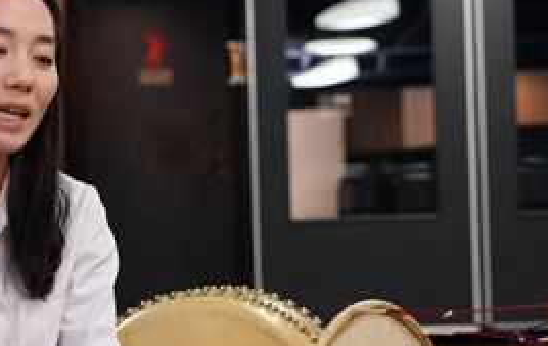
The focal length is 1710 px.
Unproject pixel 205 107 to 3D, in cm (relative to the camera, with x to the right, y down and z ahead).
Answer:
(-43, -41, 1091)

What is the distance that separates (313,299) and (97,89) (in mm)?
2629

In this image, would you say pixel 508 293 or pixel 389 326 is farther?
pixel 508 293

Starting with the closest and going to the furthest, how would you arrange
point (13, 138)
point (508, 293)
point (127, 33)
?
point (13, 138)
point (508, 293)
point (127, 33)

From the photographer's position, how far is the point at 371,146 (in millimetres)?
8818

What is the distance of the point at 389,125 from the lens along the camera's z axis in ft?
29.0

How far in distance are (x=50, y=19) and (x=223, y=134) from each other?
837 cm

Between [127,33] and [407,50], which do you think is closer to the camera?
[407,50]

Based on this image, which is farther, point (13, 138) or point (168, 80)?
point (168, 80)

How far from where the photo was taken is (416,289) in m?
8.90

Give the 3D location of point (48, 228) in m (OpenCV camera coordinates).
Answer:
(-0.33, 0.08, 2.53)

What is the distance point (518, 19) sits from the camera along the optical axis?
890cm

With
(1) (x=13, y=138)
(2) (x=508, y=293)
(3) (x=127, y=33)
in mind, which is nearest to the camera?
(1) (x=13, y=138)

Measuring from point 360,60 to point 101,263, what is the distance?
6273 millimetres

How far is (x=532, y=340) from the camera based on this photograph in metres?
2.46

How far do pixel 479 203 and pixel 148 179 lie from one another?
2.84 metres

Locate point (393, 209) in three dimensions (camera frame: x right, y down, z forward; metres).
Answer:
(0.62, 0.19, 8.89)

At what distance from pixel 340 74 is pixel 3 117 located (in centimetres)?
642

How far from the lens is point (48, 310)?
2.52 metres

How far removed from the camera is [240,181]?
10.9 meters

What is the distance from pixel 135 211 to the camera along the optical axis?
1097 cm

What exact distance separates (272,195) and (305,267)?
1.34 feet

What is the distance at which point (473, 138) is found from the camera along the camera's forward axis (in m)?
8.84
